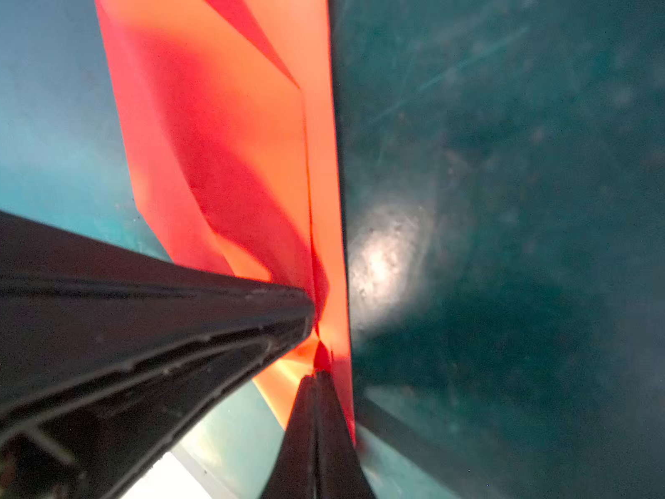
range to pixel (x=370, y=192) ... 7 cm
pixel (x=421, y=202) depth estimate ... 6 cm
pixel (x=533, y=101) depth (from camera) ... 5 cm
